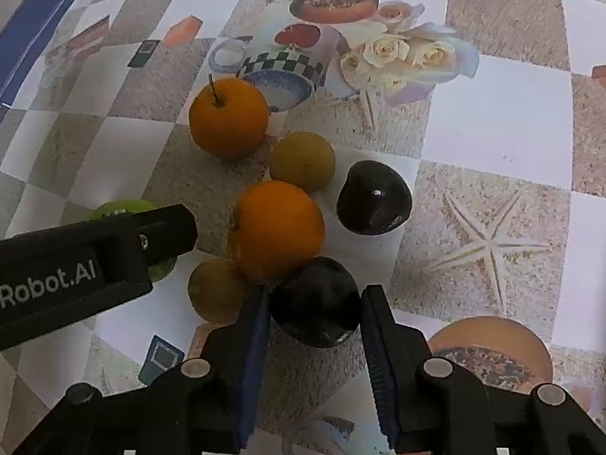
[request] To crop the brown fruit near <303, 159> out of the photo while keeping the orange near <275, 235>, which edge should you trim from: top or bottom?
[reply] Top.
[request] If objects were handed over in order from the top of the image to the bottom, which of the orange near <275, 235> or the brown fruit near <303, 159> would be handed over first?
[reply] The brown fruit.
